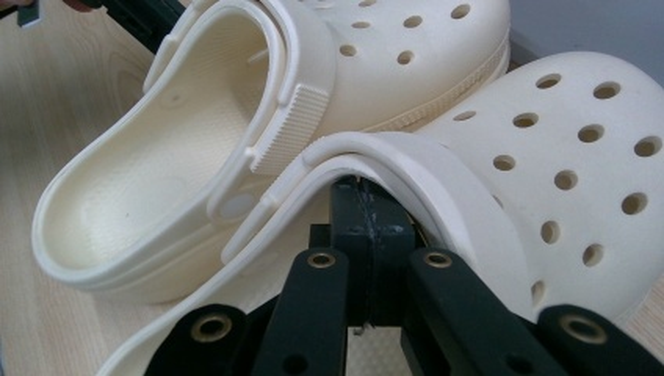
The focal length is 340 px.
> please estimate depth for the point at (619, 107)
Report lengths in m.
That's 0.126 meters.
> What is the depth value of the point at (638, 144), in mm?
It's about 122 millimeters away.
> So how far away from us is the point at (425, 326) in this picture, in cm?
Around 7.1 centimeters.
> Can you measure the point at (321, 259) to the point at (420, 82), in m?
Around 0.106 meters, point to point.
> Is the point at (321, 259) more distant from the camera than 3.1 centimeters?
yep
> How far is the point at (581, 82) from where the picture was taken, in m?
I'd estimate 0.135 meters.
